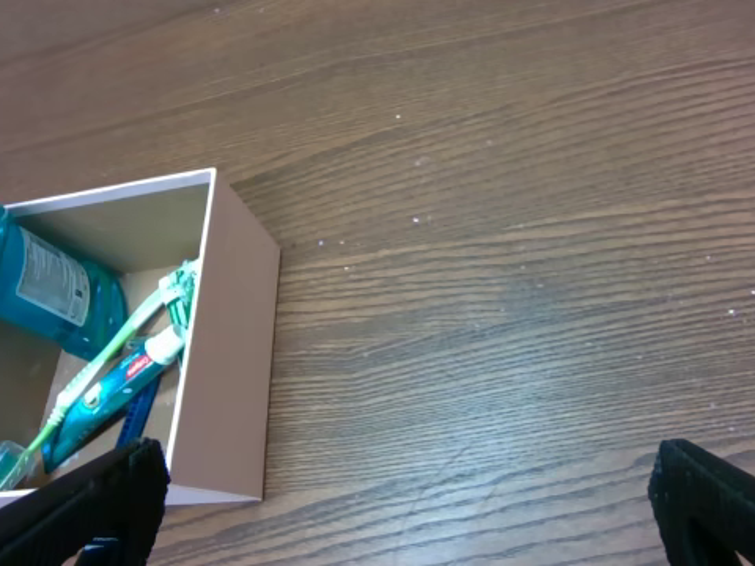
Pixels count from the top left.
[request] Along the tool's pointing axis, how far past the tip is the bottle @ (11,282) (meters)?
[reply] roughly 0.209 meters
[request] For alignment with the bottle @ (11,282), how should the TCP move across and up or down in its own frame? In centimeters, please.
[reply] left by 24.1 centimeters / down by 5.9 centimeters
